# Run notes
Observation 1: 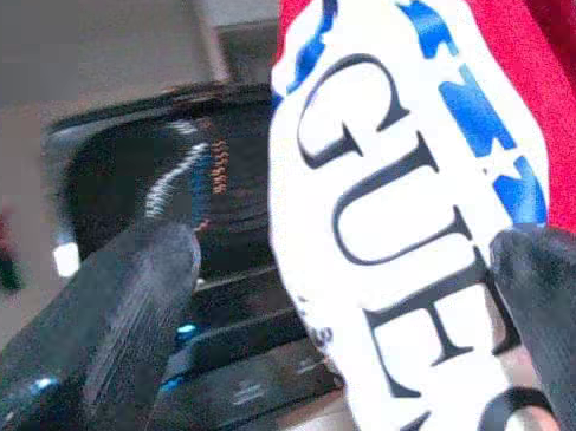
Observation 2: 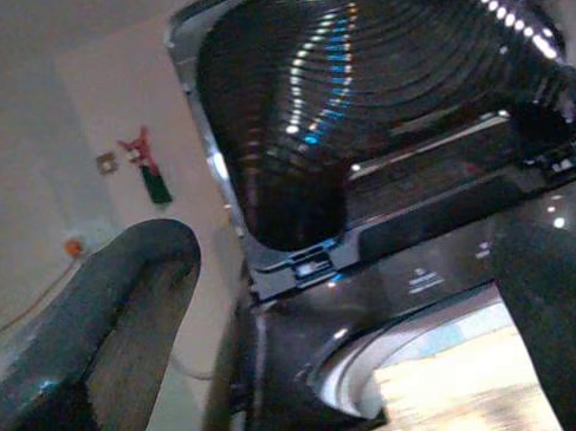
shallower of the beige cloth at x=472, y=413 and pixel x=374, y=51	The beige cloth at x=472, y=413.
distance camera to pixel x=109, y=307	68 mm.
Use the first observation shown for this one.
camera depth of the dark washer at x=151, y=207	692 mm.
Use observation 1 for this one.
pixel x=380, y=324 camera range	125 mm.
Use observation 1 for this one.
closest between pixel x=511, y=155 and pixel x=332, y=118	Pixel x=511, y=155.
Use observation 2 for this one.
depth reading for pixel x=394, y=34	597 mm.
